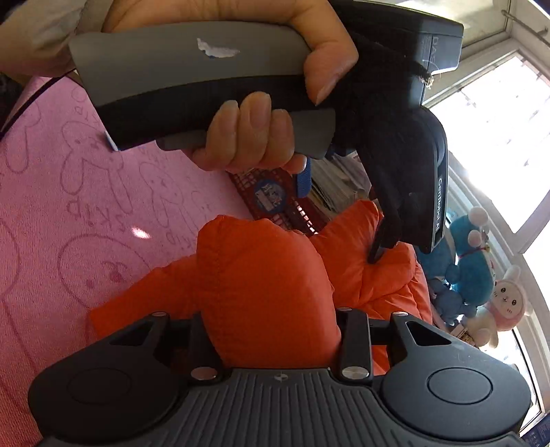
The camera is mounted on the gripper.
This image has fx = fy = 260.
### How far does the camera sit from the point at (490, 146)? Tell me briefly.
26.9 inches, roughly.

### Which is the more faraway one, the point at (451, 86) or the point at (98, 207)? Tell me briefly.
The point at (451, 86) is further.

### I need to know which is nearer the camera, the point at (72, 268) or the point at (428, 263). Tell me briefly.
Pretty sure it's the point at (72, 268).

### Report the point-to-point distance between the point at (193, 227) and the point at (71, 273). Tell me briefly.
approx 7.1 inches

### How far does the point at (71, 273) lie from the point of view of this shot? Tell me briefly.
It's roughly 4.0 inches from the lens.

### How far is the point at (193, 227) from me, looking through this camera? Tell me briefly.
It's roughly 10.9 inches from the lens.

